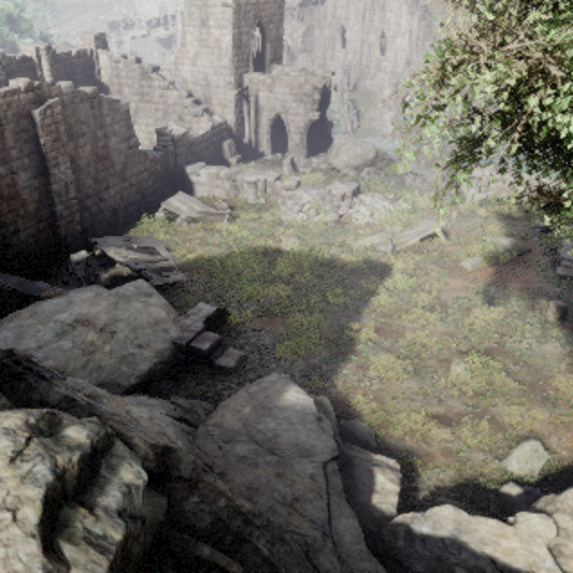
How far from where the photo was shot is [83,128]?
81.2 feet

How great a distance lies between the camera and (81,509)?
504 centimetres

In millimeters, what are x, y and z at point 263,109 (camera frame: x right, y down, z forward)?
(-1683, -12114, 39464)

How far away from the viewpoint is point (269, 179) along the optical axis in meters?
29.8

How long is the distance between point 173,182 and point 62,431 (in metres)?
27.5

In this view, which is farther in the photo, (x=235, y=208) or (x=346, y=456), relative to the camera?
(x=235, y=208)

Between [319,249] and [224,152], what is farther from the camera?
[224,152]

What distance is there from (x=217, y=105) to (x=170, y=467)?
3585cm

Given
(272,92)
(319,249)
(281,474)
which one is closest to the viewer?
(281,474)

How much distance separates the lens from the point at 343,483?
1088 cm

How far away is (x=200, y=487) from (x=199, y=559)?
131 centimetres

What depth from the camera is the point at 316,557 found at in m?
9.01

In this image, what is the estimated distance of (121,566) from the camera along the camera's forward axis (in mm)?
4777

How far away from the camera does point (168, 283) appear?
70.4 ft

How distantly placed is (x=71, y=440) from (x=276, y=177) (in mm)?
25297

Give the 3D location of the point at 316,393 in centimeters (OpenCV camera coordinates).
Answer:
(74, 289, 1574)

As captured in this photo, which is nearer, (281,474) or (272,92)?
(281,474)

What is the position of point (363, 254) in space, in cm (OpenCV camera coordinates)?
(294, -126, 2348)

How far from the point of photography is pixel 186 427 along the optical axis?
12.4 m

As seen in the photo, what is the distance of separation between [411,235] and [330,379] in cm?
1018

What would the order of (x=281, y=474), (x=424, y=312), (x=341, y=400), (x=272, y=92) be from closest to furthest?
(x=281, y=474)
(x=341, y=400)
(x=424, y=312)
(x=272, y=92)

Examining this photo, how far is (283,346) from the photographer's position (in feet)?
57.5

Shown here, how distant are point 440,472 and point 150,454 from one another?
7.67m
